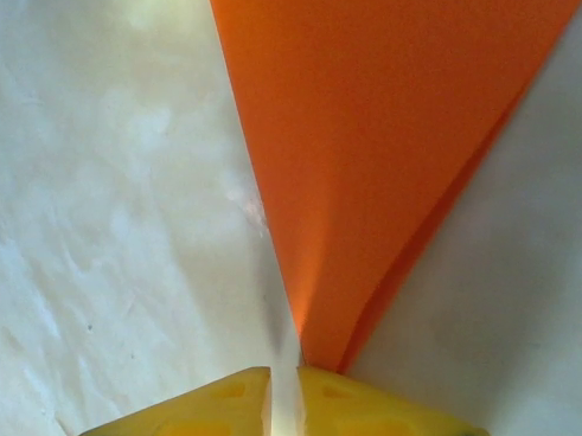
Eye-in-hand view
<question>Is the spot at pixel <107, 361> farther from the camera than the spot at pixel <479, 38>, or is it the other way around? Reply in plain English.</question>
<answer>The spot at pixel <107, 361> is further away.</answer>
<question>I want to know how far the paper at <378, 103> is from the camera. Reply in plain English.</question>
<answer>Close to 0.075 metres.</answer>
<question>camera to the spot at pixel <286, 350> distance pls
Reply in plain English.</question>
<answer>It's 0.095 metres away.</answer>
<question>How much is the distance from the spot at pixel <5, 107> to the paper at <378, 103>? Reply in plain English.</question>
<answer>I get 0.111 metres.</answer>
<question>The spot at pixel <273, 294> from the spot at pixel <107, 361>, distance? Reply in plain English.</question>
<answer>Just about 0.059 metres.</answer>
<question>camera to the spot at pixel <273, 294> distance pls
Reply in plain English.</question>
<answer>Looks like 0.094 metres.</answer>
